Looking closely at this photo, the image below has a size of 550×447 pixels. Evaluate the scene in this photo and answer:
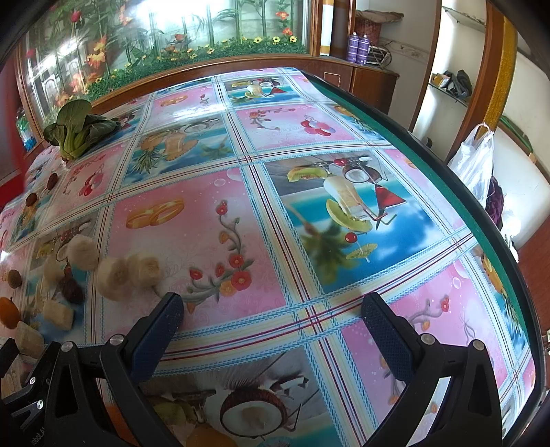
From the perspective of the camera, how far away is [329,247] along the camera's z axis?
0.438 feet

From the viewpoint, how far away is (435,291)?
111 millimetres

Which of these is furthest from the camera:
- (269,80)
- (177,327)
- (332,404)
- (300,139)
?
(269,80)

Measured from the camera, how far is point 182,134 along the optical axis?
9.02 inches

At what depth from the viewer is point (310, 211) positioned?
0.498 ft

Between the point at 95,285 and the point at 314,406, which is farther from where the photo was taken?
the point at 95,285

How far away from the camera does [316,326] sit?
10.4 cm

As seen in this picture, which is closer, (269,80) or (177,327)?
(177,327)

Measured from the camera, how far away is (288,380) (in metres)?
0.087

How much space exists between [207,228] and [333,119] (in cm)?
22.7

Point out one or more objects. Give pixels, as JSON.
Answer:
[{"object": "plastic bag", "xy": [476, 169]}]

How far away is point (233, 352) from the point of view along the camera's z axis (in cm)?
9.5

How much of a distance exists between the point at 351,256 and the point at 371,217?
1.63 inches

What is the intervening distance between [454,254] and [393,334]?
0.118 metres

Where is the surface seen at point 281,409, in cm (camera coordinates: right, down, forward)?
(0.4, 8.6, 7.7)

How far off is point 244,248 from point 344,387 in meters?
0.102

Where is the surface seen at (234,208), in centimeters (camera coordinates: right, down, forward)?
(-2.8, -1.8, 15.3)

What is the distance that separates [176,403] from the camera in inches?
2.95
